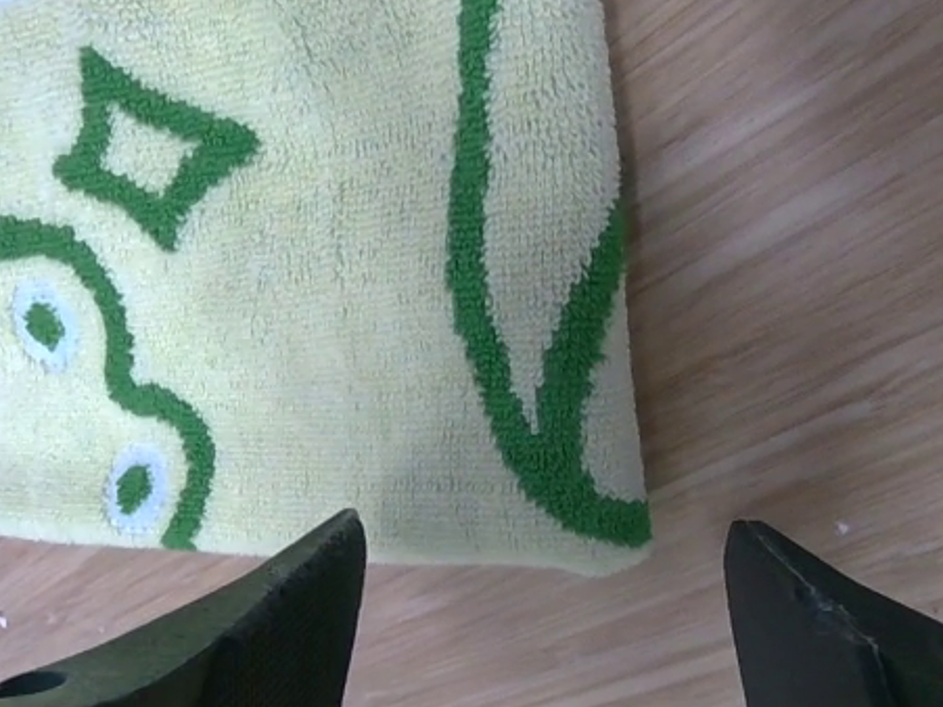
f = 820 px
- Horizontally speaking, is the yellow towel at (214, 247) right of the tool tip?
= No.
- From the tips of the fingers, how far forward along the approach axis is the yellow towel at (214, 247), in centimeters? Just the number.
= 5.0
